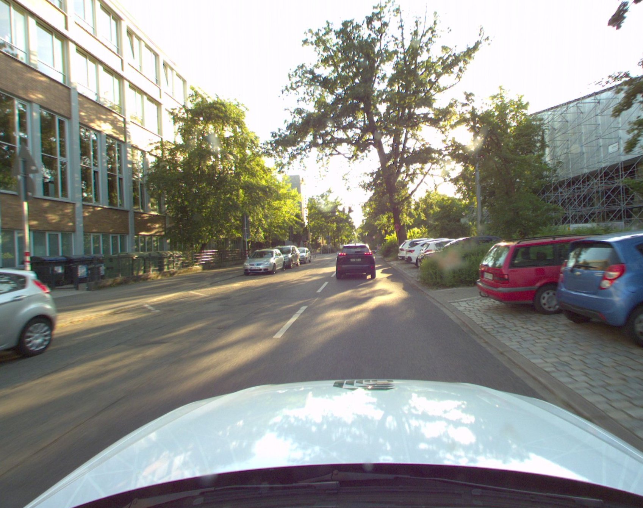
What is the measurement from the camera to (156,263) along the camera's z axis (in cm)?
2157

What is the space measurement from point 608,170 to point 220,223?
35220 millimetres

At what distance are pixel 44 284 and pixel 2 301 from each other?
2.92 ft

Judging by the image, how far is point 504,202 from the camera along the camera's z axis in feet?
58.8

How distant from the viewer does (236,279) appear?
19160 mm

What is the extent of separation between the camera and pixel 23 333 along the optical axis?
6.14 m

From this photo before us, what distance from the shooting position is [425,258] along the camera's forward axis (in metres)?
14.2

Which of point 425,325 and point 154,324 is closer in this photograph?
point 425,325

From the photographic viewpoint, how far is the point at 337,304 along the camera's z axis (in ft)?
30.9

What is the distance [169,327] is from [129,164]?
71.5ft

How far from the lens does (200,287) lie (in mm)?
16524

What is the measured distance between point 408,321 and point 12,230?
18.8 metres

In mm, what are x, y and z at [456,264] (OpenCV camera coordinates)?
(4667, 371, 12197)

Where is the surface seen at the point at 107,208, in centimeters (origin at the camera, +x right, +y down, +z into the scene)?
(-1287, -274, 2378)

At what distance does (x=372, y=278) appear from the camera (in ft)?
52.0

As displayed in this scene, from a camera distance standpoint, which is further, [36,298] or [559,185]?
[559,185]

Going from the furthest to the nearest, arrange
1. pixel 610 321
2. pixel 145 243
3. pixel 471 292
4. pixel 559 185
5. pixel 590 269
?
pixel 559 185, pixel 145 243, pixel 471 292, pixel 590 269, pixel 610 321

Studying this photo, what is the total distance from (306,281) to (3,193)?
1356cm

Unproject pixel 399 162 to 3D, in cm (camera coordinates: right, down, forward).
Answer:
(596, -674, 2685)

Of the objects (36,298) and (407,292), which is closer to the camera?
(36,298)

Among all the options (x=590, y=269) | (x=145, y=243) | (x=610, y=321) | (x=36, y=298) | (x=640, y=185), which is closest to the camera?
(x=610, y=321)

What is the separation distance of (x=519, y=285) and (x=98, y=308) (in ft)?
37.4

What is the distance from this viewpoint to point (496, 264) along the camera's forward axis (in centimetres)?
743
